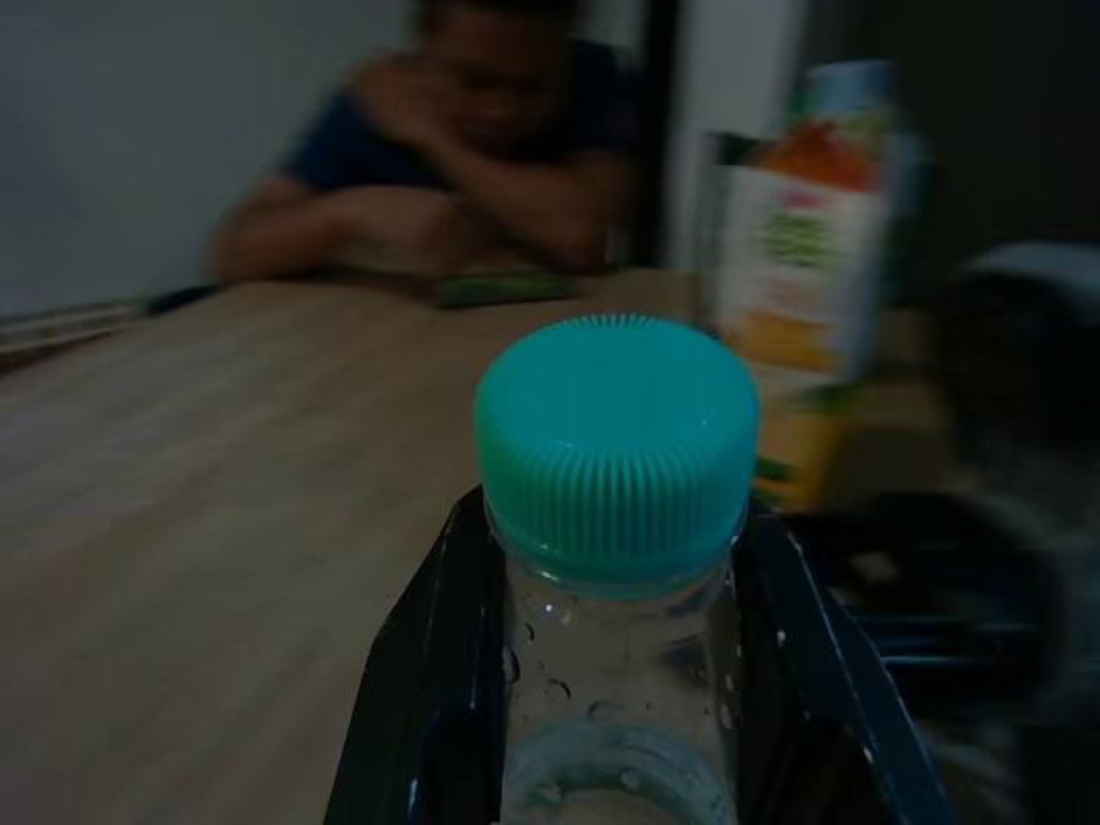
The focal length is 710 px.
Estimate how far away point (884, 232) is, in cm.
31.5
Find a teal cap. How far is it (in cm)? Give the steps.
Position in the image: (616, 421)
Edge pixels: (478, 455), (755, 455)
Size in pixels = 755 - 478 = 277 px
Real size ≈ 2.7 cm
Distance = focal length * real size / size in pixels = 710 * 2.7 / 277 = 6.9 cm
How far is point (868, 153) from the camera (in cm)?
30.8
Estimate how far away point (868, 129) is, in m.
0.306
